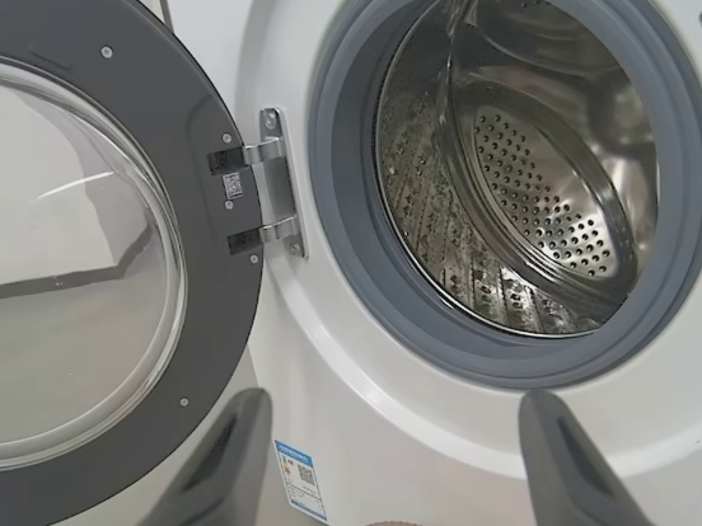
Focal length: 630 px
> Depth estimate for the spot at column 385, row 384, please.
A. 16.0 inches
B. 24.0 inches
B. 24.0 inches
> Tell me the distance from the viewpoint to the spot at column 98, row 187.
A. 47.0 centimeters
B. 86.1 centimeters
A. 47.0 centimeters
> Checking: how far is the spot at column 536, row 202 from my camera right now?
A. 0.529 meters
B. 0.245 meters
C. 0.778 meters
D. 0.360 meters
C. 0.778 meters
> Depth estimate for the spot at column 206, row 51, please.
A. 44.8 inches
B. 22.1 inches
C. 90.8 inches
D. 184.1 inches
B. 22.1 inches
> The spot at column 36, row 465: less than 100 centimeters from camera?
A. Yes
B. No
A. Yes
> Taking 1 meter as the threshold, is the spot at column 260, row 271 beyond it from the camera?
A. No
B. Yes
A. No
